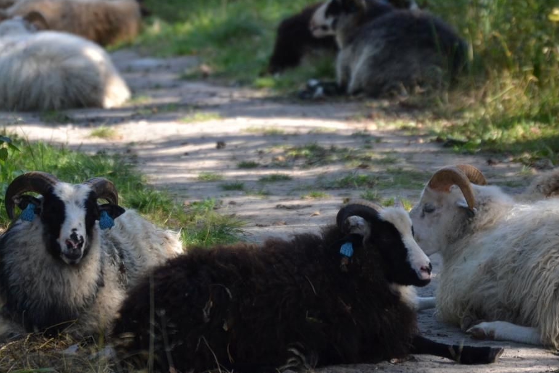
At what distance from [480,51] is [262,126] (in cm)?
311

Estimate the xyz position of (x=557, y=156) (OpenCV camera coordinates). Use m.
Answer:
(2.81, -0.30, 19.14)

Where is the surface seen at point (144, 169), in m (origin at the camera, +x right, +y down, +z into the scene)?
(-1.33, -0.17, 18.66)

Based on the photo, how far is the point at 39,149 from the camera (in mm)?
16826

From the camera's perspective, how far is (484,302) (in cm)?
1181

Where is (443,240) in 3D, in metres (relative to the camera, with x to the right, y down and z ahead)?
(1.11, 0.37, 12.87)

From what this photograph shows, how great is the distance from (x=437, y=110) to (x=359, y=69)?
2739mm

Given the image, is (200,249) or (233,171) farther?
(233,171)

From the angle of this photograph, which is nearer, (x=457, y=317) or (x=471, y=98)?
(x=457, y=317)

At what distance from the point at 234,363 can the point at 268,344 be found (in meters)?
0.22

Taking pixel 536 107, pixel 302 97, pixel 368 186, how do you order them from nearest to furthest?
pixel 368 186, pixel 536 107, pixel 302 97

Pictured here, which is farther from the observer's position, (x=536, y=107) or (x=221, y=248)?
(x=536, y=107)

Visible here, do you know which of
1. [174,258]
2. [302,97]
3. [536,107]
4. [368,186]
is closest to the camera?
[174,258]

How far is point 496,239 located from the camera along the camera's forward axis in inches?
479

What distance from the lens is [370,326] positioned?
1049cm

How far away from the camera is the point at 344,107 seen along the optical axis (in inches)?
1000

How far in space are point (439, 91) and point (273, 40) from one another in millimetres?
7727

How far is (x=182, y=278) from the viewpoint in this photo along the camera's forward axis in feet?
33.6

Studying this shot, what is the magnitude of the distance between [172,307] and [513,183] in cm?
810

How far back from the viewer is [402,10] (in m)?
26.1

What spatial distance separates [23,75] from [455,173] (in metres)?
12.4

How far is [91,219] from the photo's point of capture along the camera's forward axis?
11160mm

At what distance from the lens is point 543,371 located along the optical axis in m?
10.2
